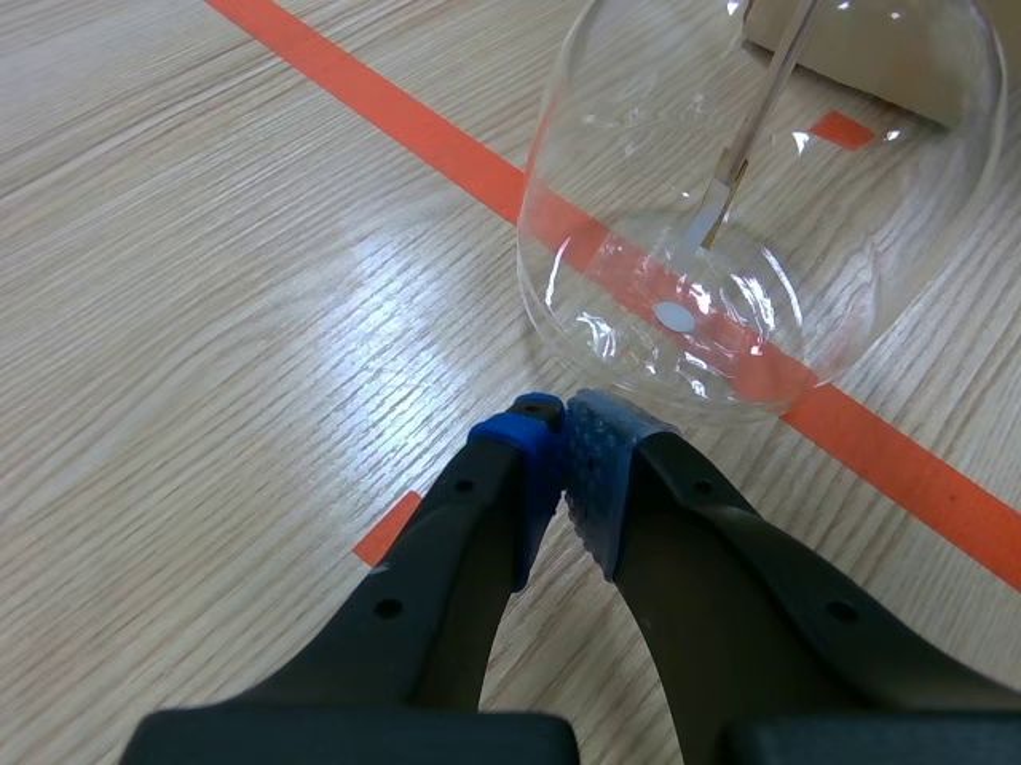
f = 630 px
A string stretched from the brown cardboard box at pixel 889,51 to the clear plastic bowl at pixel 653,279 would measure 5.4 in.
